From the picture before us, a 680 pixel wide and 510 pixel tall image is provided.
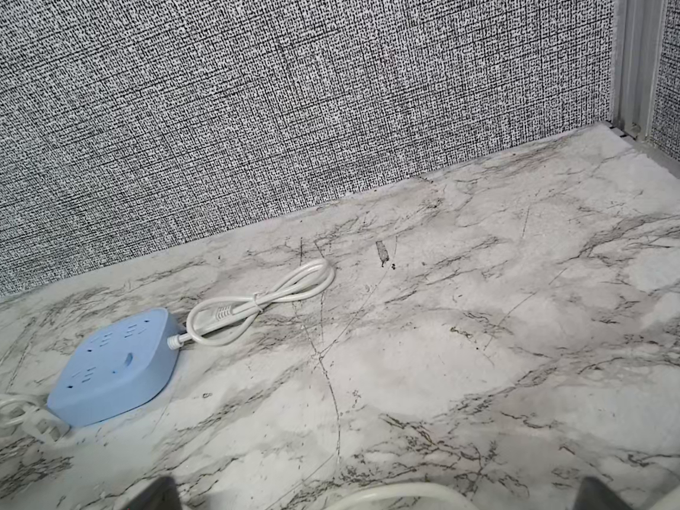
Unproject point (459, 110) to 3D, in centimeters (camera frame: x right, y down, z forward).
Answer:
(14.6, -16.2, 47.5)

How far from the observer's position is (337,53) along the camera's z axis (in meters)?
0.462

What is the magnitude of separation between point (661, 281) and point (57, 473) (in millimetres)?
493

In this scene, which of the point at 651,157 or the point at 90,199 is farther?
the point at 90,199

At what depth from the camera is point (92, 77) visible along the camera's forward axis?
0.509 metres

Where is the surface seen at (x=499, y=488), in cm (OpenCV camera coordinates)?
(8.9, 12.1, 20.5)

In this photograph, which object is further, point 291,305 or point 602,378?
point 291,305

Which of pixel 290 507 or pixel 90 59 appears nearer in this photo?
pixel 290 507

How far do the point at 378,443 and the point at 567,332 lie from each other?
15.4cm

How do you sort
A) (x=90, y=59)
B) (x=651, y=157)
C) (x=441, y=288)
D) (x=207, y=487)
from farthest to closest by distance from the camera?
(x=90, y=59), (x=651, y=157), (x=441, y=288), (x=207, y=487)

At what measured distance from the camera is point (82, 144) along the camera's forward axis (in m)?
0.551

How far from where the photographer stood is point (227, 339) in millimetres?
394

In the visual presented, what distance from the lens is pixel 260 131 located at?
516 mm

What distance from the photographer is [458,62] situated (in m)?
0.450

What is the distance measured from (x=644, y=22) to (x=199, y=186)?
55.5 cm

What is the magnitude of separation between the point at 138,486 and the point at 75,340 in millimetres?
280

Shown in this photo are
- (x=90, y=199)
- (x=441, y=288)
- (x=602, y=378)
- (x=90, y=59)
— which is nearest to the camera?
(x=602, y=378)

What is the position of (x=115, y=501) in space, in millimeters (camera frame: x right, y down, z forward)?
(-159, 166, 295)

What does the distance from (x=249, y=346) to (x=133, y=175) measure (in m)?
0.315

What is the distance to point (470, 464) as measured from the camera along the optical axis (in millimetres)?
222

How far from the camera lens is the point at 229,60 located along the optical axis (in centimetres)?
48.0

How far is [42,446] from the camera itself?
37.2cm

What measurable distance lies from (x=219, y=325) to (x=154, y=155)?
0.260 metres
